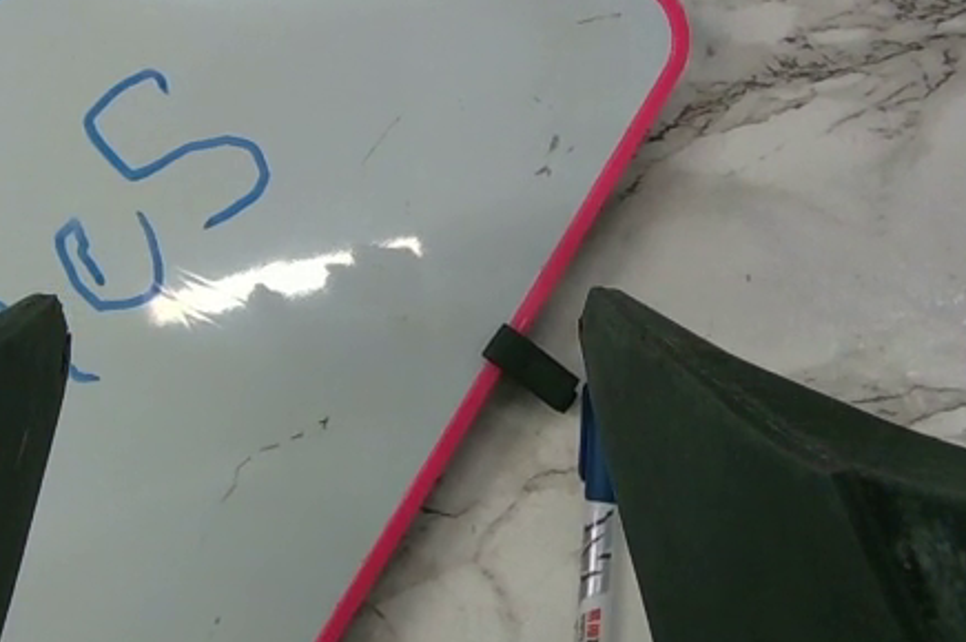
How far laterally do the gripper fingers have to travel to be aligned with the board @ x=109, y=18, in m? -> 0.078 metres left
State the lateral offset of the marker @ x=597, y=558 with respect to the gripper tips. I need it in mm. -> 82 millimetres right
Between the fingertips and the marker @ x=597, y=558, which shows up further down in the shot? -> The marker @ x=597, y=558
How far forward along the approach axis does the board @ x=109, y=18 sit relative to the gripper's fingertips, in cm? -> Around 15.8 centimetres
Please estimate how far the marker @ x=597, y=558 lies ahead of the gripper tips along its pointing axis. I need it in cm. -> Around 0.8 centimetres
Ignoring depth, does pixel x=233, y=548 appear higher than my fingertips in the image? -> No
